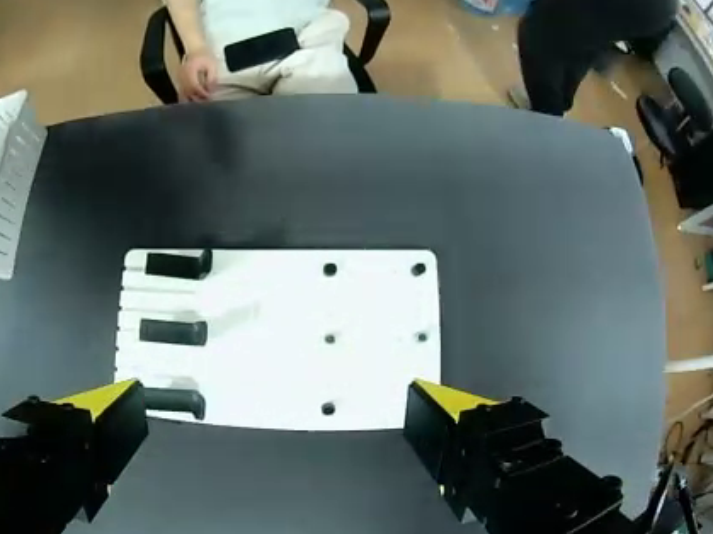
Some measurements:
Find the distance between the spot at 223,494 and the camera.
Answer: I'd estimate 26.5 centimetres.
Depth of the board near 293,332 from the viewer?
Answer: Looks like 30.3 centimetres.
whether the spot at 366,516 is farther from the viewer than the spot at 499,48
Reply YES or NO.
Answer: NO
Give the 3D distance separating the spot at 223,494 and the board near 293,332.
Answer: I get 16.8 centimetres.
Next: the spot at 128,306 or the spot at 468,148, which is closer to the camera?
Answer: The spot at 128,306 is closer to the camera.
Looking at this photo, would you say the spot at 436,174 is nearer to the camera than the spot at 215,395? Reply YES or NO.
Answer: NO
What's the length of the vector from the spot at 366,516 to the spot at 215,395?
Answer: Approximately 18.1 centimetres.
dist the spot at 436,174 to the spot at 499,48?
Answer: approx 159.3 centimetres
